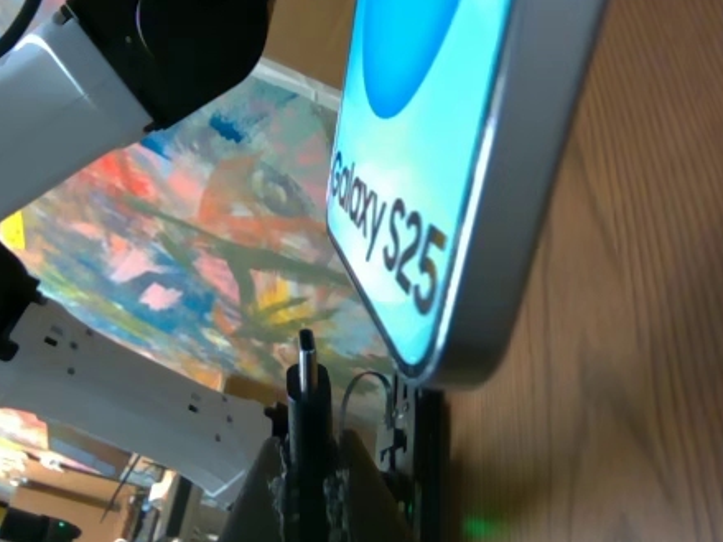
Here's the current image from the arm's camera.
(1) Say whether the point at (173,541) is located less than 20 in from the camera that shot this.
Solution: No.
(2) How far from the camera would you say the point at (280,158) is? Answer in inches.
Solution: Roughly 36.4 in.
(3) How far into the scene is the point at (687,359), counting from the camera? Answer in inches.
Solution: Roughly 12.1 in.
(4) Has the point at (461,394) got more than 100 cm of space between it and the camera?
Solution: No.
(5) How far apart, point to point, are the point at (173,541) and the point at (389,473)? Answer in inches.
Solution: Roughly 43.1 in.
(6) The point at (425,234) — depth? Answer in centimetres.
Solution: Roughly 5.5 cm.
